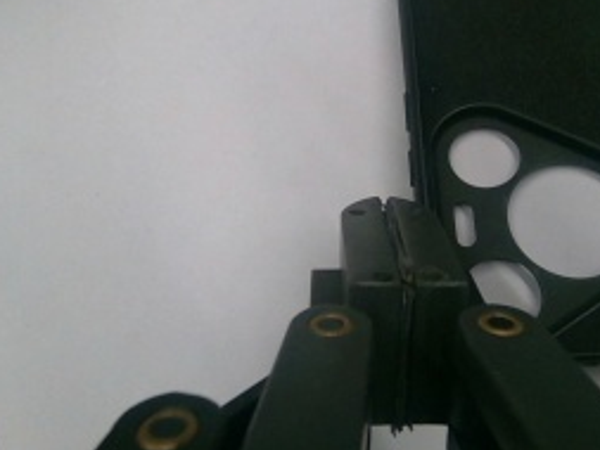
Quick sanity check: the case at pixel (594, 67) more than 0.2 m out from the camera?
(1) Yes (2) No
2
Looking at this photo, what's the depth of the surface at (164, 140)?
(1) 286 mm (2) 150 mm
2
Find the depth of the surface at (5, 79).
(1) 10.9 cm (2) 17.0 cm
2
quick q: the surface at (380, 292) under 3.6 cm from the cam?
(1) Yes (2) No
2
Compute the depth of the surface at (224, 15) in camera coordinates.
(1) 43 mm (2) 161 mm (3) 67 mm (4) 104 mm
2
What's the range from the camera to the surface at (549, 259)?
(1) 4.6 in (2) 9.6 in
1
